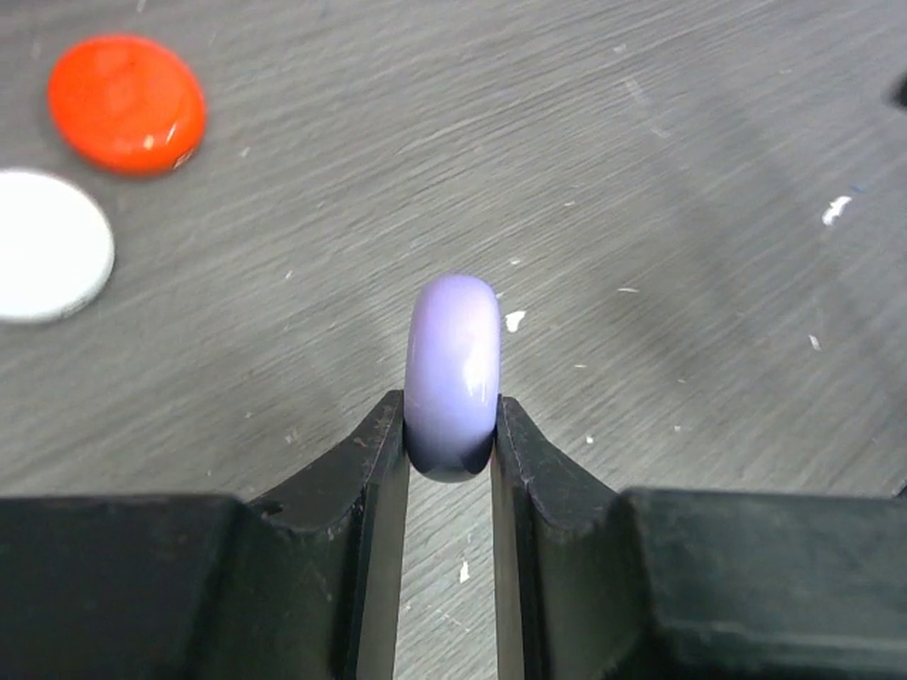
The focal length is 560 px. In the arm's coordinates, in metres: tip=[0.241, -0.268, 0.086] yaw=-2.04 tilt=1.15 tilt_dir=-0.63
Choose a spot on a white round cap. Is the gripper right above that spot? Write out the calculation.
White round cap: pixel (54, 230)
Where the gripper would land: (445, 405)
Error right in the picture: about -0.114 m
Error up in the picture: about 0.057 m
Picture right, in the arm's axes = (cos(yaw), sin(yaw)) = (cos(-2.04), sin(-2.04)) = (-0.452, -0.892)
Picture up, in the arm's axes = (-sin(yaw), cos(yaw)) = (0.892, -0.452)
Move = error right * picture right + error up * picture up = -0.114 * (-0.452, -0.892) + 0.057 * (0.892, -0.452) = (0.102, 0.076) m
Goal = tip + move = (0.241, -0.268) + (0.102, 0.076) = (0.343, -0.192) m
Distance to move = sqrt(0.102^2 + 0.076^2) = 0.127 m
Lined up (within 0.02 m)? 0.127 >= 0.02, so no
